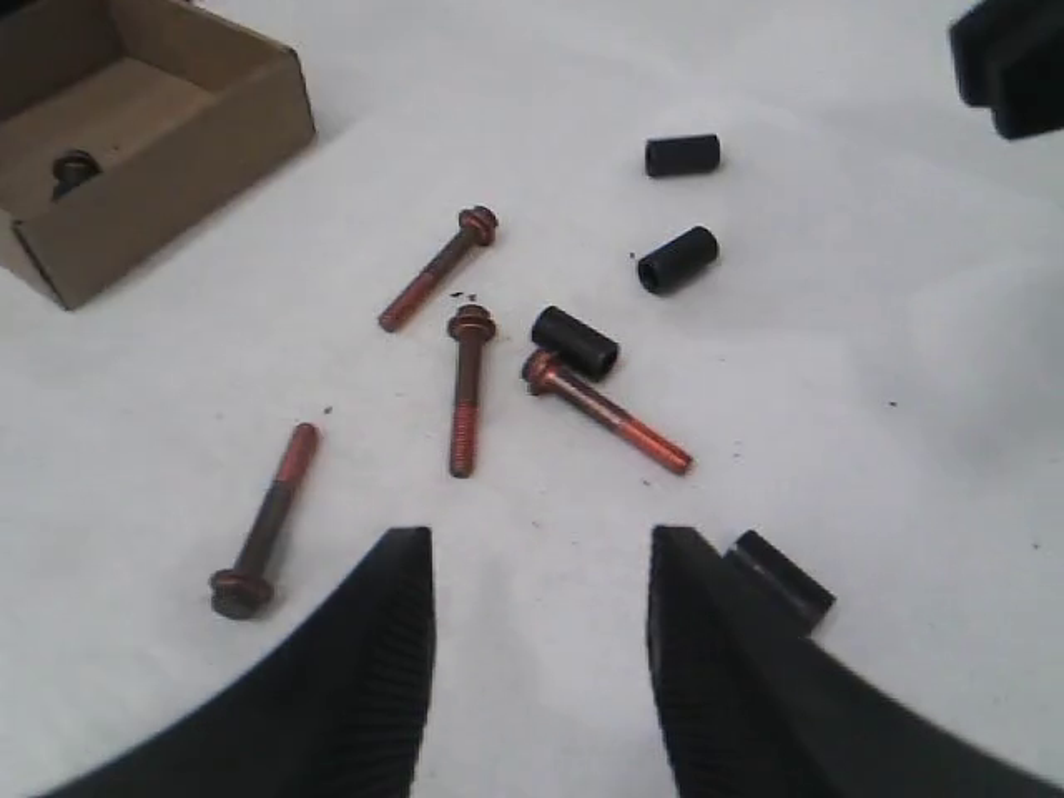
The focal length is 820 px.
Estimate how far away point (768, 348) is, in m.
0.34
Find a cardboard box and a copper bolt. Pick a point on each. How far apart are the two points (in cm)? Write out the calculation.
Cardboard box: at (117, 57), depth: about 46.7 cm
Copper bolt: at (544, 373), depth: about 31.4 cm
Difference in the image plane: about 29.6 cm
Depth difference = 46.7 - 31.4 = 15.3 cm
Straight-line distance = sqrt(difference in the image plane^2 + depth difference^2) = sqrt(29.6^2 + 15.3^2) = 33.3 cm
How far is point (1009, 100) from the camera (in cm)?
17.8
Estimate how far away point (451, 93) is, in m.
0.45
